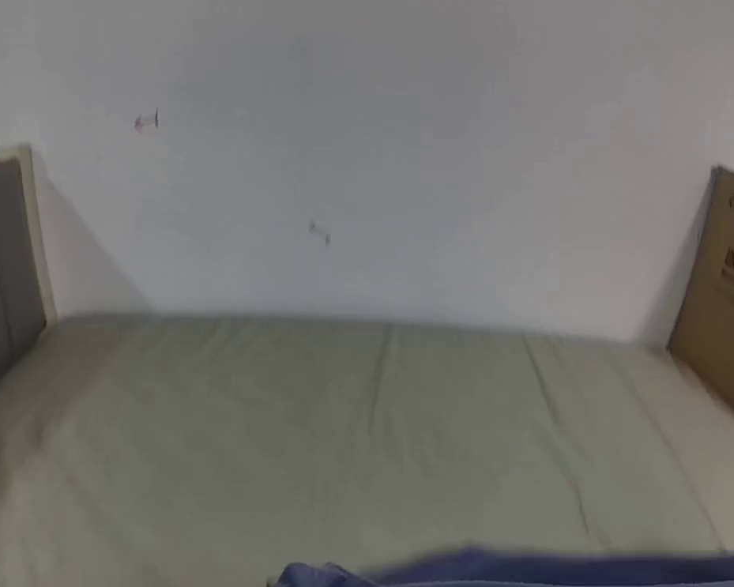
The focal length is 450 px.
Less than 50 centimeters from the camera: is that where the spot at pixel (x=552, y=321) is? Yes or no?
no

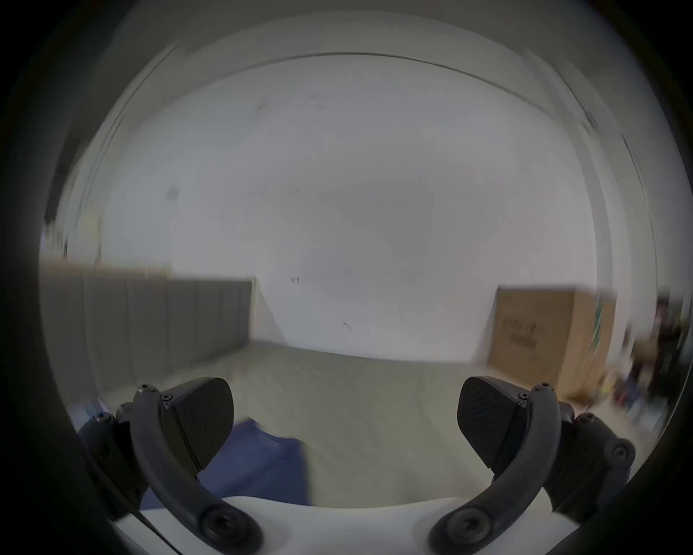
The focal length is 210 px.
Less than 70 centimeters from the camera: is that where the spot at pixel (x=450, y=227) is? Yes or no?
no

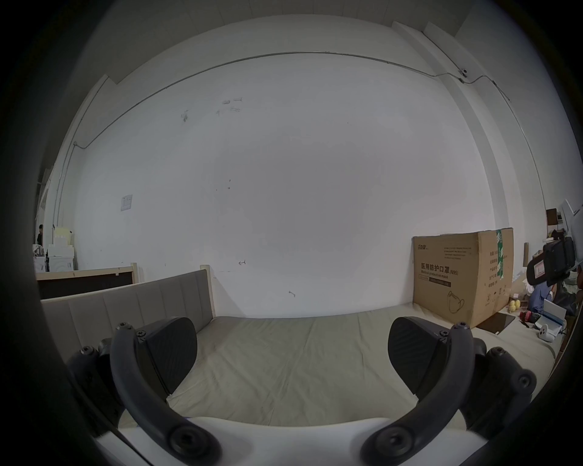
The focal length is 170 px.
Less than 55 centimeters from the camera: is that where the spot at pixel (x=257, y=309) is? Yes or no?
no

